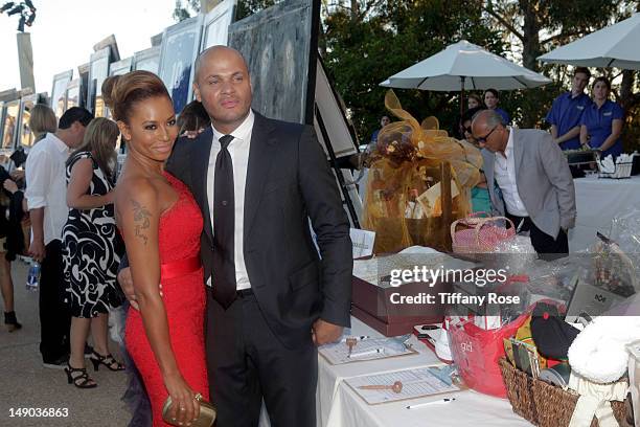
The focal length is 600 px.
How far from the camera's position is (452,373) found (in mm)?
1643

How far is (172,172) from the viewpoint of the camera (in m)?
2.01

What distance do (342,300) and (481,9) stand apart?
18.5 meters

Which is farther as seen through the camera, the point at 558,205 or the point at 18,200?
the point at 18,200

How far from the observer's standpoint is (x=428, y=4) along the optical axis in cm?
1711

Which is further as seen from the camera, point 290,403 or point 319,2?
point 319,2

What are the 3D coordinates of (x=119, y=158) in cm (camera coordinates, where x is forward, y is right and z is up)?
(729, -243, 67)

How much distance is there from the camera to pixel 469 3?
1795cm

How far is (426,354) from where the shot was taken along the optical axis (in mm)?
1855

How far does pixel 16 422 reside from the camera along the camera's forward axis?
3482mm

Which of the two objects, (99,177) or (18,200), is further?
(18,200)

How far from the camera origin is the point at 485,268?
6.53 ft

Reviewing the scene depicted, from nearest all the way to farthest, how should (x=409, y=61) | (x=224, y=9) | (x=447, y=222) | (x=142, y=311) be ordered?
(x=142, y=311) → (x=447, y=222) → (x=224, y=9) → (x=409, y=61)

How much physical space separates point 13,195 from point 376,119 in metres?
11.8

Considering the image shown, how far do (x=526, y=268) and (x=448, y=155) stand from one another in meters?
0.87

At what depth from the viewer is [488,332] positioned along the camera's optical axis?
1.49 m

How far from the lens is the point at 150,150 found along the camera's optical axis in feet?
5.90

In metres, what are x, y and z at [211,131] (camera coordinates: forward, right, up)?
(1.95, -0.35, 0.27)

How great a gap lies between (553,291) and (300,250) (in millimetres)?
791

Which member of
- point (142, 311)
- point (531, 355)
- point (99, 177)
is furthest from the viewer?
point (99, 177)

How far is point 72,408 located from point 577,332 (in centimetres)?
325

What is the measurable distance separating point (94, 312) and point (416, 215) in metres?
2.34

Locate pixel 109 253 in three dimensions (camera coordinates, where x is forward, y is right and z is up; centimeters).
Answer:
(386, -135, -26)
